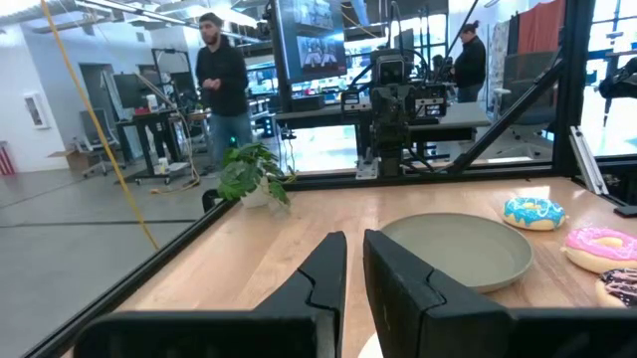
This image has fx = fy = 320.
Q1. Work out whether the point at [128, 128] or the point at [477, 152] is the more distant one.
A1. The point at [128, 128]

Q2. What's the z-distance of the point at [490, 294] from the camera, in feet? Say it as you would aloud.
A2. One foot

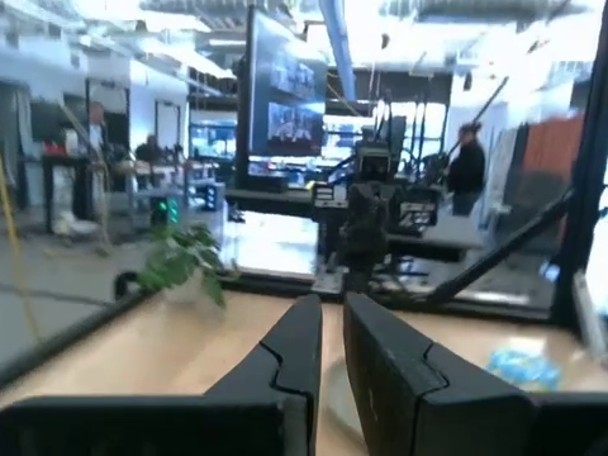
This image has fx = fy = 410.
Q3. Work out whether the point at [528, 357] or the point at [227, 29] is the more distant one.
A3. The point at [227, 29]

Q4. What's the z-distance of the point at [41, 261] from the camera, in feet? Say it as you would aloud.
A4. Ten feet

